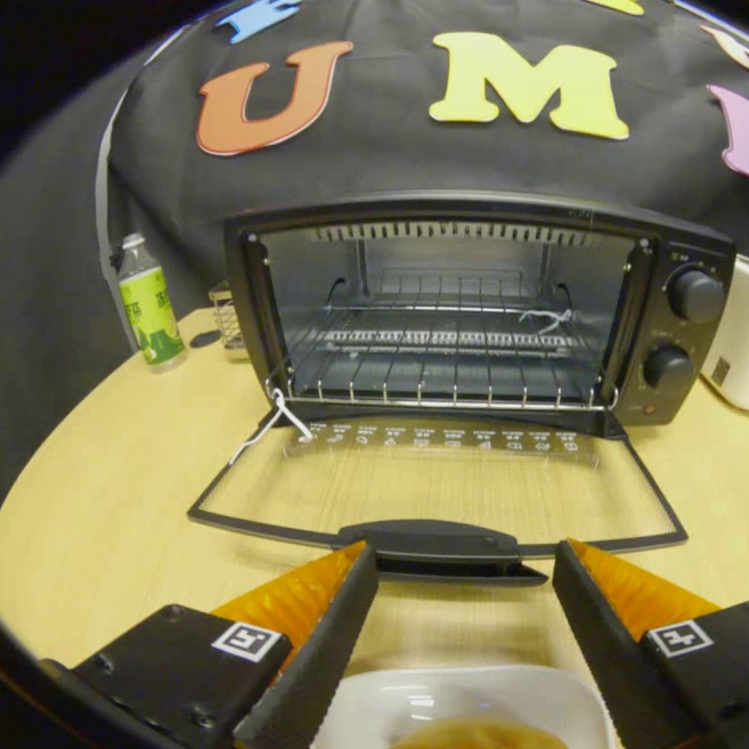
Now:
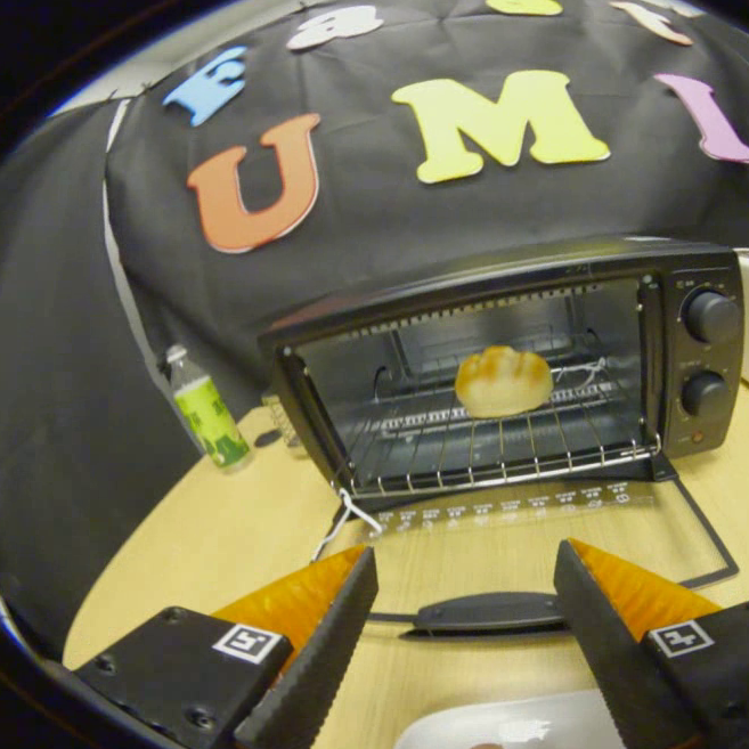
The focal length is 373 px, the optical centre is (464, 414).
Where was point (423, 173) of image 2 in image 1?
[435, 111]
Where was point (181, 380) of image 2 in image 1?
[131, 269]
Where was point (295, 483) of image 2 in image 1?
[226, 387]
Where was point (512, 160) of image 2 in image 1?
[528, 118]
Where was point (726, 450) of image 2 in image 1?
[671, 431]
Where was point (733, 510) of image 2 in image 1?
[668, 483]
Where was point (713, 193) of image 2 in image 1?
[717, 198]
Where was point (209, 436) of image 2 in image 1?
[145, 328]
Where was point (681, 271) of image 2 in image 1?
[678, 245]
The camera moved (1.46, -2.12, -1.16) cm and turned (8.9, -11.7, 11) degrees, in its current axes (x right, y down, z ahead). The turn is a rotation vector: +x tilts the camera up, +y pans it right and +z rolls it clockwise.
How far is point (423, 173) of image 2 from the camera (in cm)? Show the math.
Match in image 1: (435, 111)
Lens distortion: too large to triangulate
Depth ~ 49.5 cm
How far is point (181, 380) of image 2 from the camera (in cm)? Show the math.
Match in image 1: (131, 269)
Lens distortion: too large to triangulate
Depth ~ 36.8 cm
